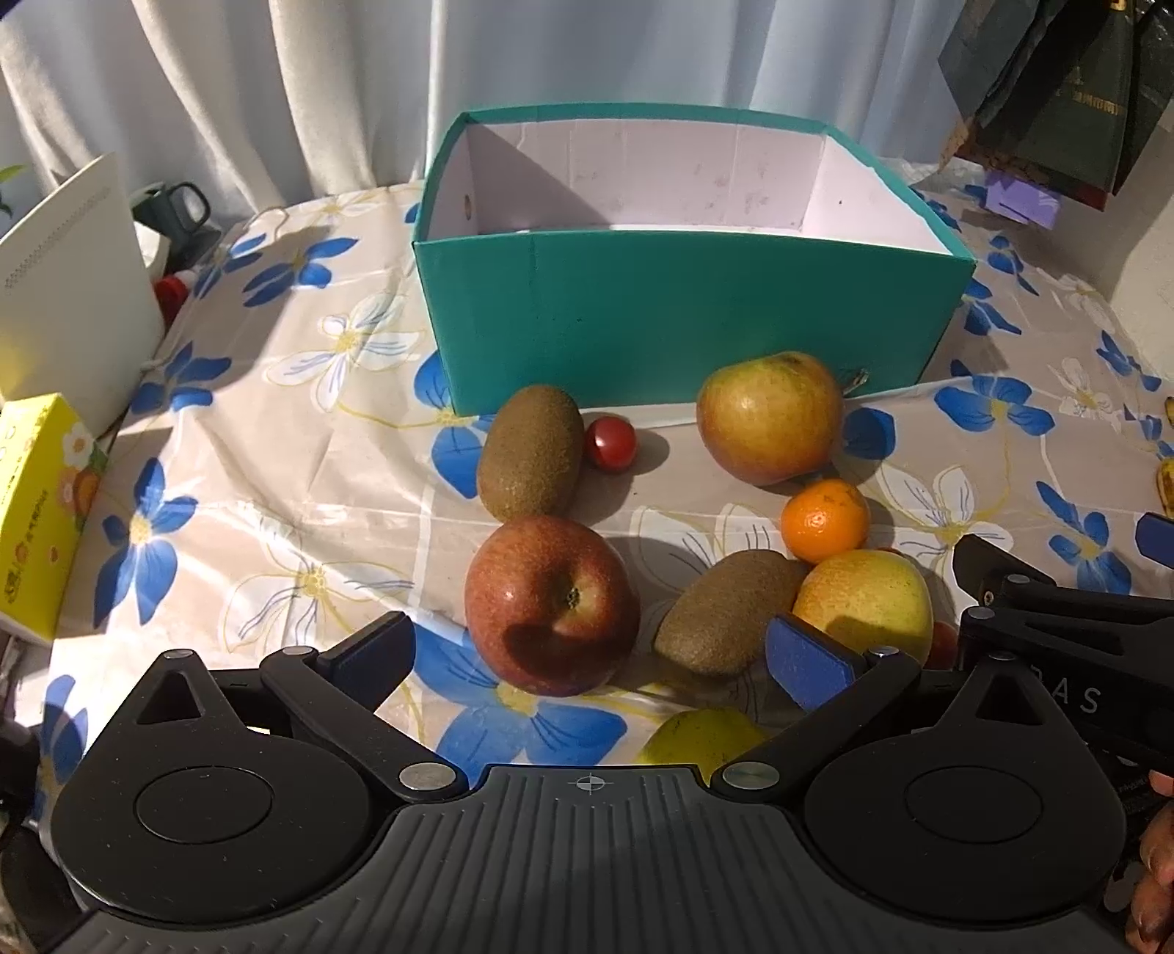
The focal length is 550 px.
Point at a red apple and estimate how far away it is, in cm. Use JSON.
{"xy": [552, 607], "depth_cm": 18.1}
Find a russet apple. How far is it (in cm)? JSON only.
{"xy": [768, 415], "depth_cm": 22.2}
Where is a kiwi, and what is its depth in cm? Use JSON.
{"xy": [527, 472], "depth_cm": 23.1}
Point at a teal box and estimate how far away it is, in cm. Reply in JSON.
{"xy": [613, 253], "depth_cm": 21.4}
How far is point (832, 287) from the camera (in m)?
0.23
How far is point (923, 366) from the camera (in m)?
0.29
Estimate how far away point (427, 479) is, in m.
0.27
